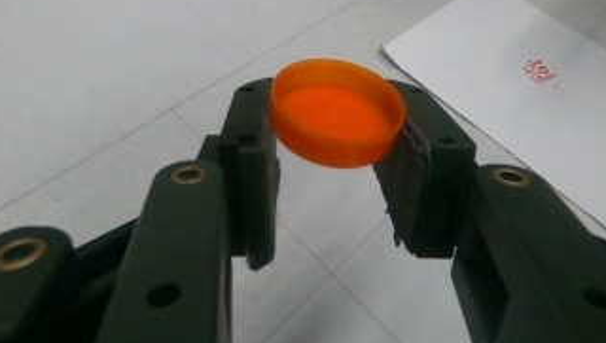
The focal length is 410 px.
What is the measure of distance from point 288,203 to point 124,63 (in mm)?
97

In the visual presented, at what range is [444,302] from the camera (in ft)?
0.466

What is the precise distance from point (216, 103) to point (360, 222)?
0.077 m

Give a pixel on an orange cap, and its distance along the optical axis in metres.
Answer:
(336, 112), 0.079 metres

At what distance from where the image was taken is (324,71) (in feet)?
0.274

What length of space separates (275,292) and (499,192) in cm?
8.7

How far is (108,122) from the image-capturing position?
16.1 cm

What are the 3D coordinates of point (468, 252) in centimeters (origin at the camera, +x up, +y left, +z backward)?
(-1.5, -3.2, -7.9)

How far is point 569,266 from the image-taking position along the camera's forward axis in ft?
0.181

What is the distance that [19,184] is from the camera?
0.469ft

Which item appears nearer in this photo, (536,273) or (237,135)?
(536,273)

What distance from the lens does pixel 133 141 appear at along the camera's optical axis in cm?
15.8

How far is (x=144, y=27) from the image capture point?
190 millimetres

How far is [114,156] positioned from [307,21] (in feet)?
0.376

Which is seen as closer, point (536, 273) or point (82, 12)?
point (536, 273)

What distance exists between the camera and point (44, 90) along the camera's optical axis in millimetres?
164

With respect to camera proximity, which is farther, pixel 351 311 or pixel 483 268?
pixel 351 311

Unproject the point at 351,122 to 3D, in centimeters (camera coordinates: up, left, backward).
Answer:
(0.9, -0.9, -7.8)
